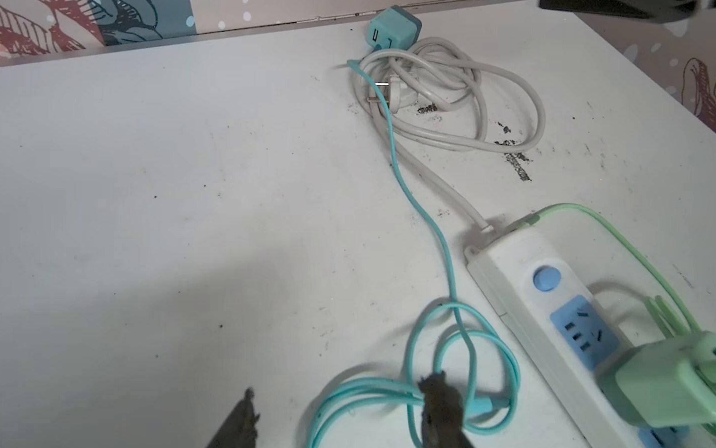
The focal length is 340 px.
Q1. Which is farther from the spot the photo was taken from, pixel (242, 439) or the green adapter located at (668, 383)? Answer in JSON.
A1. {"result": "green adapter located at (668, 383)"}

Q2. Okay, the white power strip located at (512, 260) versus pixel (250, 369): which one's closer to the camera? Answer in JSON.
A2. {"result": "pixel (250, 369)"}

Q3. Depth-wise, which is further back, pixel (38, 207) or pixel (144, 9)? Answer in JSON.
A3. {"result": "pixel (144, 9)"}

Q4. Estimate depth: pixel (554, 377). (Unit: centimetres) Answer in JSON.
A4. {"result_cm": 21.7}

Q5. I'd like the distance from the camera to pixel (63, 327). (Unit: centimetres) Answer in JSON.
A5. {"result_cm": 17.8}

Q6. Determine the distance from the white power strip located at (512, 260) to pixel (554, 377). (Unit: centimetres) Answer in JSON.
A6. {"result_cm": 7.0}

